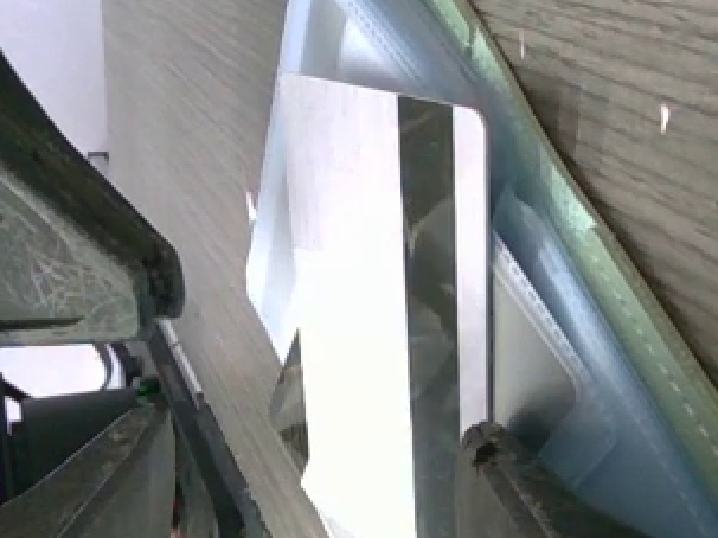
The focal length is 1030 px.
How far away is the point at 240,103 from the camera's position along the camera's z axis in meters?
0.307

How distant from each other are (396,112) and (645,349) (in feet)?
0.169

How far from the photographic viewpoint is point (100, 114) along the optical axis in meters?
0.666

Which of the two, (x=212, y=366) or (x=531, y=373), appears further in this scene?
(x=212, y=366)

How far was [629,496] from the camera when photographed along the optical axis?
0.397 ft

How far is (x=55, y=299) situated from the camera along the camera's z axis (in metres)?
0.182

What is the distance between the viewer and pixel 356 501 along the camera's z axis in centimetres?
18.6

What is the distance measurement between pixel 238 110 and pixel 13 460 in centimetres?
18.5

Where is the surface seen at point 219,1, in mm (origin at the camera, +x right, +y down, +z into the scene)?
(-44, -83, 322)

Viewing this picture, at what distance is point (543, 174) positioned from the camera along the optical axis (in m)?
0.139

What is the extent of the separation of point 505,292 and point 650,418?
0.096ft

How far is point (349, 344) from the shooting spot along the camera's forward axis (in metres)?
0.174

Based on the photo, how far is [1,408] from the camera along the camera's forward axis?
0.417 metres

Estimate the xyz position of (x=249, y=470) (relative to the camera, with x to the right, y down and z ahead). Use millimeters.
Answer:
(-37, 68, 344)

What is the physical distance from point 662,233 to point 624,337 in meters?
0.013

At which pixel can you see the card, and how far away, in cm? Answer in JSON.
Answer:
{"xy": [373, 306], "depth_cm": 16.5}

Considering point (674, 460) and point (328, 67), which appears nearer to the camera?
point (674, 460)

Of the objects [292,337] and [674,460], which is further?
[292,337]
